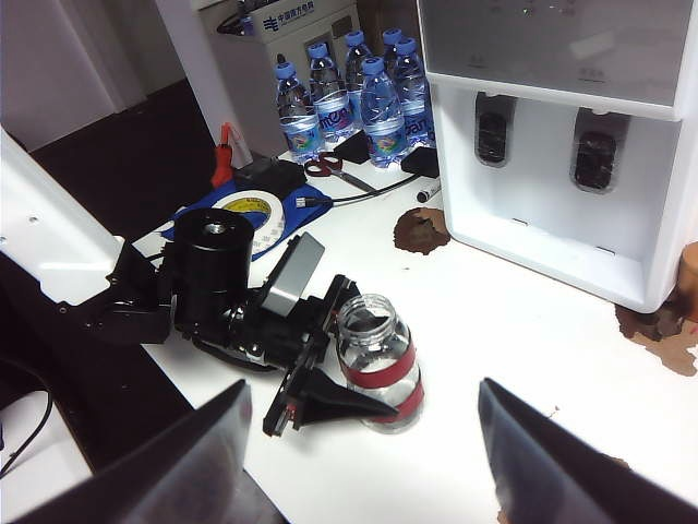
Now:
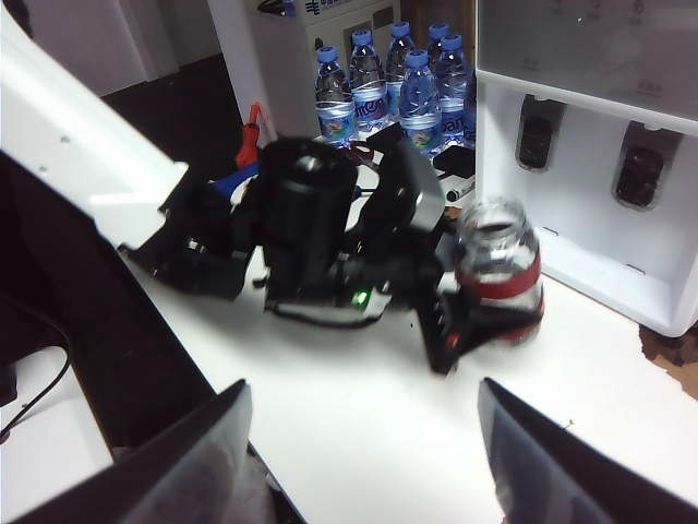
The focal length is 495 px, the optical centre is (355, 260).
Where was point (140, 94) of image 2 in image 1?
[108, 127]
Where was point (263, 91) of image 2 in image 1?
[232, 110]
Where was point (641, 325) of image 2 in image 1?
[617, 305]
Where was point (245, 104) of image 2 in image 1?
[216, 125]
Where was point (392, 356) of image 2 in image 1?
hidden
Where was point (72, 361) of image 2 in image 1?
[56, 403]
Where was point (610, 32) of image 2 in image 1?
[547, 23]
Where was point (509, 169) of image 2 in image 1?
[471, 167]
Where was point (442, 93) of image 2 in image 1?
[402, 97]
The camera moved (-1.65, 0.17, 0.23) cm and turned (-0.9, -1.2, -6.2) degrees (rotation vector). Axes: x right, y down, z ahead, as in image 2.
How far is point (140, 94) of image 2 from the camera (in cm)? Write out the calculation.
Match in image 1: (108, 127)
Lens distortion: small
Without the rotation = (108, 127) rotated by (0.9, 1.2, 6.2) degrees = (136, 95)
Shift in x = 136 − 140 = -4 px, too small to triangulate
Depth by eye ≈ 321.1 cm
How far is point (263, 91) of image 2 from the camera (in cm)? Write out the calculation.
Match in image 1: (232, 110)
Lens distortion: small
Without the rotation = (232, 110) rotated by (0.9, 1.2, 6.2) degrees = (260, 90)
Shift in x = 260 − 263 = -3 px, too small to triangulate
Depth by eye ≈ 209.0 cm
